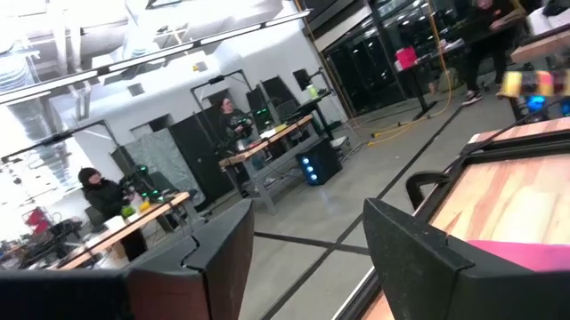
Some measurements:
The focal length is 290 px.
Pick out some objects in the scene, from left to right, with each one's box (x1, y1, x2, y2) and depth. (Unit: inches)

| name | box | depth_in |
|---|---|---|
| wooden workbench | [58, 192, 190, 270] | 85.4 |
| wooden workbench | [219, 115, 313, 167] | 141.7 |
| orange extension cord | [295, 0, 452, 147] | 171.5 |
| black computer tower | [297, 140, 342, 185] | 152.6 |
| wooden workbench | [363, 118, 570, 320] | 18.9 |
| pink cloth | [396, 47, 417, 69] | 149.5 |
| pink cloth | [468, 240, 570, 272] | 11.9 |
| wooden workbench | [511, 30, 570, 63] | 53.5 |

